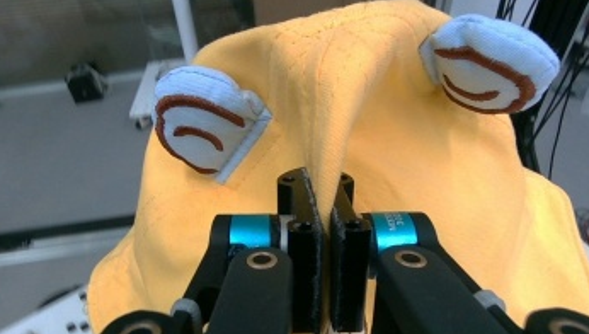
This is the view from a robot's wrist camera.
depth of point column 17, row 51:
7.2 ft.
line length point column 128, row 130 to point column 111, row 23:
2.2 ft.
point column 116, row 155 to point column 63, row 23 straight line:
3.0 ft.
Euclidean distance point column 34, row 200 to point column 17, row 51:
3.7 ft.
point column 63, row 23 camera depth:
7.0 ft.
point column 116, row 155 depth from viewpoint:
6.3 ft.
